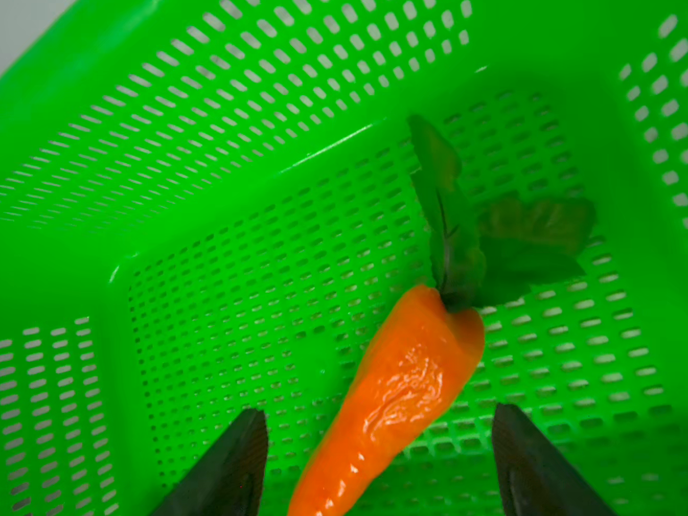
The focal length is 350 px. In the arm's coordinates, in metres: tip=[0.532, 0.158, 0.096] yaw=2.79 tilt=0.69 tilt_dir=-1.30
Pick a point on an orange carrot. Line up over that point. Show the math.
Orange carrot: at (390, 397)
Going straight down, the gripper lands at: (422, 371)
Error right in the picture ~ -0.013 m
Error up in the picture ~ -0.010 m
Picture right, in the arm's axes = (cos(yaw), sin(yaw)) = (cos(2.79), sin(2.79)) = (-0.939, 0.344)
Picture up, in the arm's axes = (-sin(yaw), cos(yaw)) = (-0.344, -0.939)
Move = error right * picture right + error up * picture up = -0.013 * (-0.939, 0.344) + (-0.010) * (-0.344, -0.939) = (0.016, 0.005) m
Target = tip + move = (0.532, 0.158) + (0.016, 0.005) = (0.548, 0.163) m
Distance to move = sqrt(0.016**2 + 0.005**2) = 0.017 m
Lined up already (within 0.02 m)? 0.017 < 0.02, so yes
